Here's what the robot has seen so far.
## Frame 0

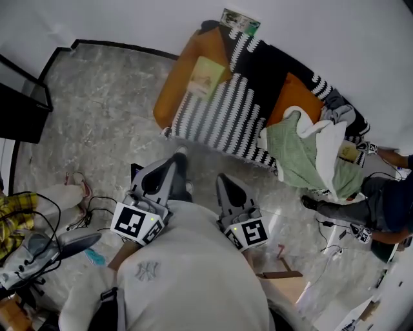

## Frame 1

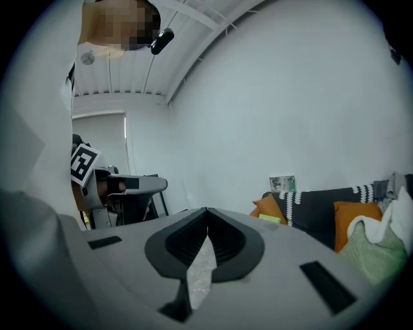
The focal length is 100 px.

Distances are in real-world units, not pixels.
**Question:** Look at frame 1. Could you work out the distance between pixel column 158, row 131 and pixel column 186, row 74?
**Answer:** roughly 1.43 m

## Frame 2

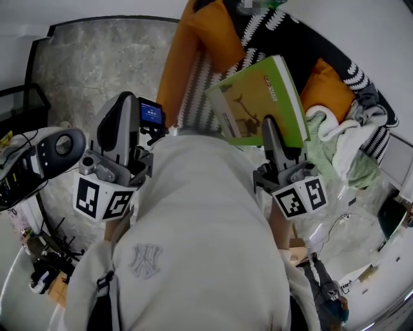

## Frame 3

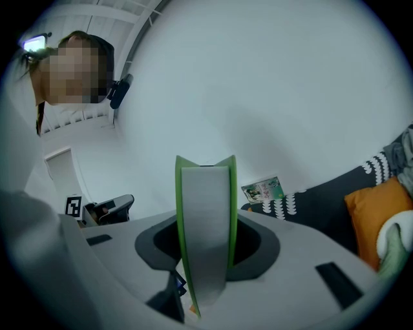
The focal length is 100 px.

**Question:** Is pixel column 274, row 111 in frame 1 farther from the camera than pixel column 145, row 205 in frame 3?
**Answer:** no

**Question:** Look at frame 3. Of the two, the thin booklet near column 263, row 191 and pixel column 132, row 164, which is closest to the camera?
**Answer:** the thin booklet near column 263, row 191

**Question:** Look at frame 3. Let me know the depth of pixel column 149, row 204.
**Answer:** roughly 1.65 m

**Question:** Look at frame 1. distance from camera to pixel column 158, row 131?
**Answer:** roughly 2.04 m

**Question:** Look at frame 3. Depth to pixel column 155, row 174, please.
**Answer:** roughly 1.13 m

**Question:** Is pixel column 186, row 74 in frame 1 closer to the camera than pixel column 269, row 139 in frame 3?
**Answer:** no

